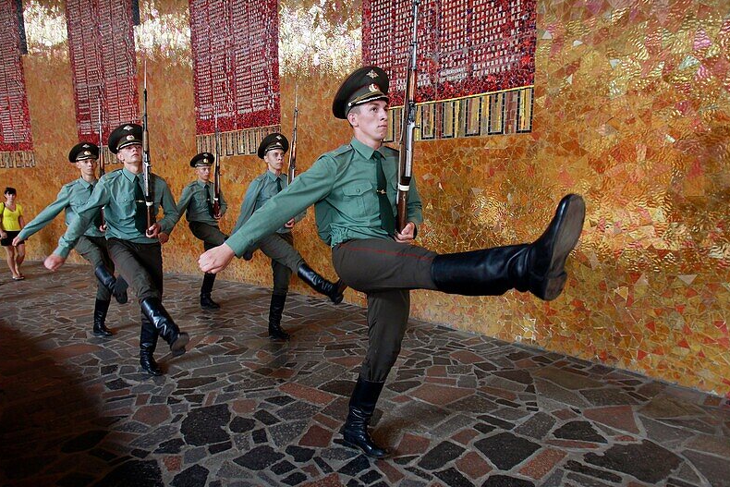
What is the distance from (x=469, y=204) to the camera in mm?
5412

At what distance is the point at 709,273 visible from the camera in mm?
3756

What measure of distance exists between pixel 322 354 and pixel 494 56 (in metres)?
3.60

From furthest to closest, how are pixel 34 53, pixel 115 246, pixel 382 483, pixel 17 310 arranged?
pixel 34 53 > pixel 17 310 > pixel 115 246 > pixel 382 483

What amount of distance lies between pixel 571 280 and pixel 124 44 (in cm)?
970

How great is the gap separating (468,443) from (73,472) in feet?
8.07

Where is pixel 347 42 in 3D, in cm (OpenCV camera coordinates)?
(-24, -274, 652)

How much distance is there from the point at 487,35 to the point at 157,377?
4736 mm

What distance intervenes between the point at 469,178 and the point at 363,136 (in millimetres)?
2706

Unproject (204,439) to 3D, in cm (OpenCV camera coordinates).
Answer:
(-109, 133, 309)

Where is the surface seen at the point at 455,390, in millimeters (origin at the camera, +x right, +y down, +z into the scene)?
(757, 1243, 3870)

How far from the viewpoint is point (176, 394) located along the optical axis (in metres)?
3.81

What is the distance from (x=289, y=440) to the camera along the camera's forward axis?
3080mm

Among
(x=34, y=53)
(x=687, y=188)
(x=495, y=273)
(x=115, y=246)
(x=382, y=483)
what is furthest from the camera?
(x=34, y=53)

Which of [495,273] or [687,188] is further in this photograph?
[687,188]

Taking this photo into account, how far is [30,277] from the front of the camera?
938 cm

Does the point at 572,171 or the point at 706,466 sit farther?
the point at 572,171

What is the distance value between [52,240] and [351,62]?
30.9 ft

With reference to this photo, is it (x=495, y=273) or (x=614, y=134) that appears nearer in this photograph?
(x=495, y=273)

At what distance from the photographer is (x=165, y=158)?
954 centimetres

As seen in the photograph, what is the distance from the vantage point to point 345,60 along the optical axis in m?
6.58

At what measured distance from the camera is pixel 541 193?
15.7 ft

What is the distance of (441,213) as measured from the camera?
570 centimetres
